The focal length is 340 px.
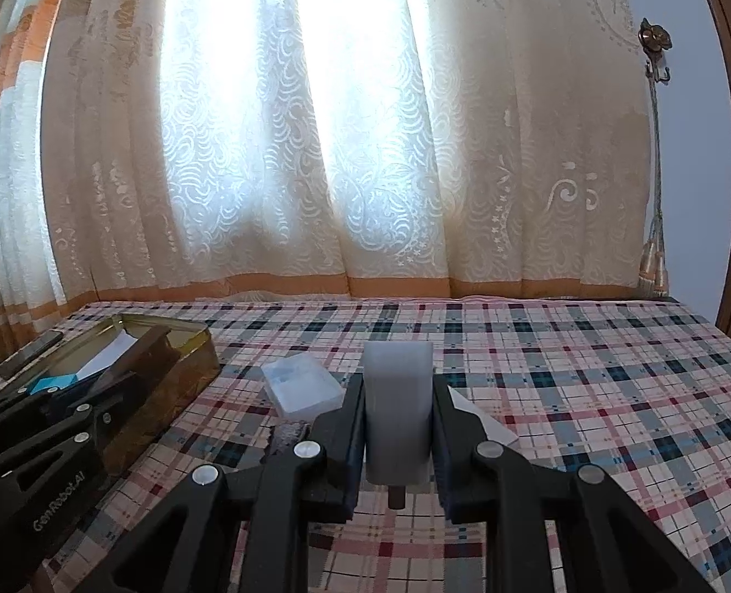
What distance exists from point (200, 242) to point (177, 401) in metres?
0.308

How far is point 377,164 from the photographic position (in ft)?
1.329

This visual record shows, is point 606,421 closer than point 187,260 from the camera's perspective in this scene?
Yes

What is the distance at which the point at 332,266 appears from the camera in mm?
486

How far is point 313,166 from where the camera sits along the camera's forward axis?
0.418 meters

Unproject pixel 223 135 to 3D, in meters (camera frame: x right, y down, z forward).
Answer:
(-0.223, -0.246, 0.446)

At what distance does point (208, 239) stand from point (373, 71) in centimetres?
35.1

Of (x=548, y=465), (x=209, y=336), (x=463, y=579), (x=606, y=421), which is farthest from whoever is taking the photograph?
(x=209, y=336)

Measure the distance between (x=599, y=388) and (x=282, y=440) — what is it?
10.48 inches

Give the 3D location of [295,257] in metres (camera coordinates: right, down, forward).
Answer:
(-0.103, -0.056, 0.486)

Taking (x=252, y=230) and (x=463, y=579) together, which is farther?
(x=252, y=230)

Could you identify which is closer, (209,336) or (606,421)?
(606,421)

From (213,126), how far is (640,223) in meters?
0.662

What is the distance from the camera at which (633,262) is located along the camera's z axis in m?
0.392

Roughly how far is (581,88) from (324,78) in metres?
0.337

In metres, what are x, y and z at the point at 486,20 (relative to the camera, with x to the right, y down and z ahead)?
(0.145, -0.357, 0.303)

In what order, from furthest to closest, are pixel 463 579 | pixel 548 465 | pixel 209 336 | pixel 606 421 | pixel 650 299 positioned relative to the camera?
pixel 650 299 > pixel 209 336 > pixel 606 421 > pixel 548 465 > pixel 463 579

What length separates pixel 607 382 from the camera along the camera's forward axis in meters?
0.248

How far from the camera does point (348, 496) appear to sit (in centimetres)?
7.0

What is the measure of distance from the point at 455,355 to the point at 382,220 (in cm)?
20.5

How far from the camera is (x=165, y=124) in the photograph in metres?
0.409

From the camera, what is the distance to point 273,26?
1.097ft

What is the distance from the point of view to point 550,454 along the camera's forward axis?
18.9 cm
